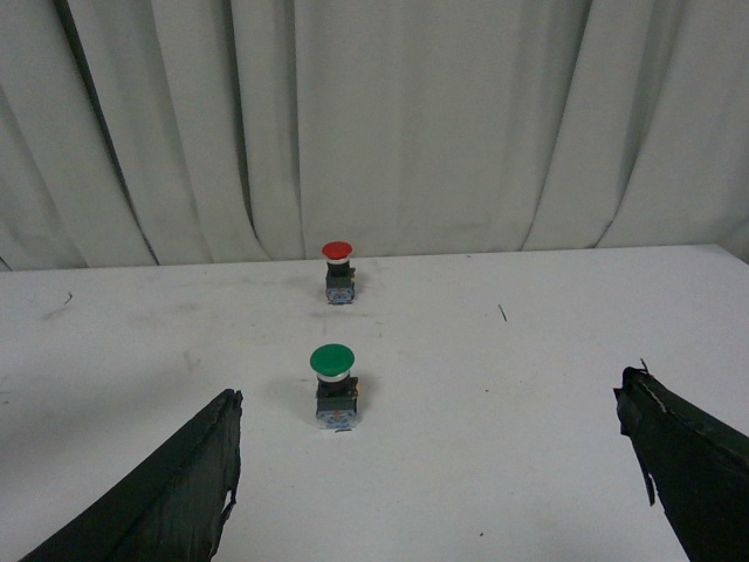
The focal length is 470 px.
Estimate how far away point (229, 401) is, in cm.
9.5
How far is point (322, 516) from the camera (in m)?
0.357
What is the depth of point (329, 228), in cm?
67.7
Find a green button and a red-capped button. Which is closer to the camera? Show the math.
Green button: at (331, 360), depth: about 40.1 cm
Red-capped button: at (336, 251), depth: about 58.4 cm
Comparison: 40.1 < 58.4
Answer: green button
